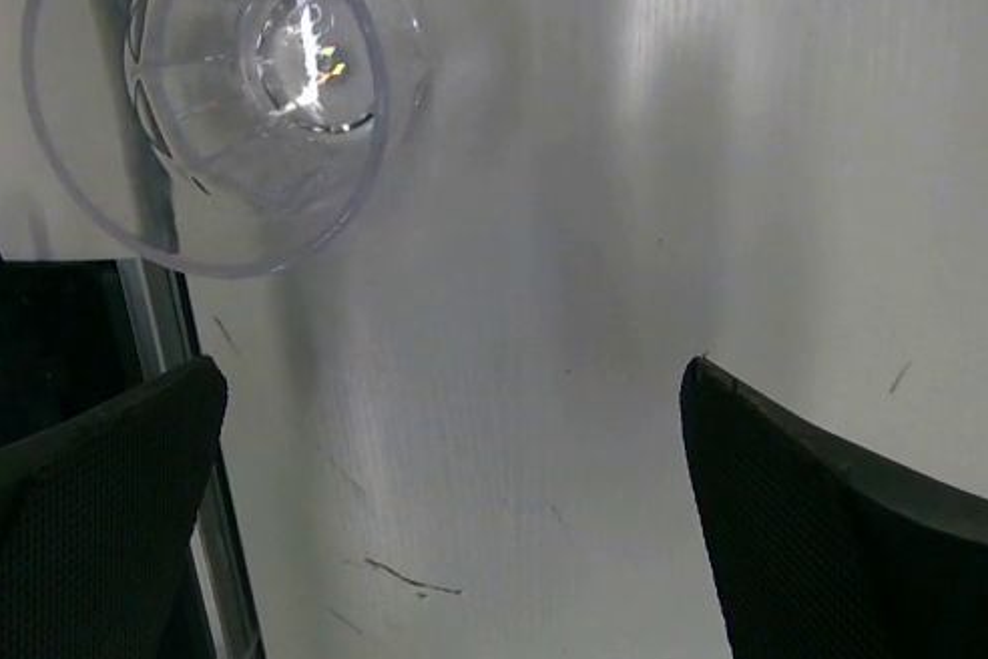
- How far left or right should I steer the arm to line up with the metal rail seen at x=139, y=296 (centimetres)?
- It's 11.7 centimetres to the left.
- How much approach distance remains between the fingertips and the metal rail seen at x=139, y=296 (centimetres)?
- Still 9.3 centimetres.
